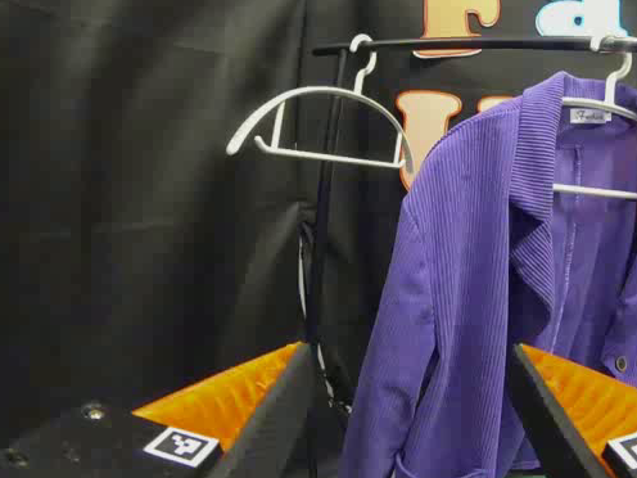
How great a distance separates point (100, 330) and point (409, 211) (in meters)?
0.651

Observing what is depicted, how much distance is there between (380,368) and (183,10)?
83.7 cm

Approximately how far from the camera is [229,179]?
975 millimetres

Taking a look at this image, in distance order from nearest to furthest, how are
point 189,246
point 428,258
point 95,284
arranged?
point 428,258
point 95,284
point 189,246

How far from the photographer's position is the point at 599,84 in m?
0.333

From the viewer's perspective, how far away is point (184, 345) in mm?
891

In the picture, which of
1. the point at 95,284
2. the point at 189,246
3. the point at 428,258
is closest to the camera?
the point at 428,258

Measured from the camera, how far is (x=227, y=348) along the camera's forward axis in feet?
3.379

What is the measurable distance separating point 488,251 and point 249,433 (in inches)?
10.69

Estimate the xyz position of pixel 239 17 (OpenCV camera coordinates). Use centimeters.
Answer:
(-22.9, -59.9, 87.5)

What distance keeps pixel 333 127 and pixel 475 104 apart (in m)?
0.509

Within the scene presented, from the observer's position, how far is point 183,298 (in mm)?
883

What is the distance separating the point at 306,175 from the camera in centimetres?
115.9

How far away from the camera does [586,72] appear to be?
0.744 m

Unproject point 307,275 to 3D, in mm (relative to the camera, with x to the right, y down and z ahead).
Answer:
(-35, 123, 1212)

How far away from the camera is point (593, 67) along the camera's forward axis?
0.733 meters

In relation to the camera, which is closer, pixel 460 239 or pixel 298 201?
pixel 460 239

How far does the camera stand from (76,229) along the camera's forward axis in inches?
24.73

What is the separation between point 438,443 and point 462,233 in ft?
0.834

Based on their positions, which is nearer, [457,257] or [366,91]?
[457,257]

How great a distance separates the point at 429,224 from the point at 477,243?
0.150ft

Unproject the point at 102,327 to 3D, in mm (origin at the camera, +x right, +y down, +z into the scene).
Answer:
(-413, 205, 689)

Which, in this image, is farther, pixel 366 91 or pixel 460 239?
pixel 366 91
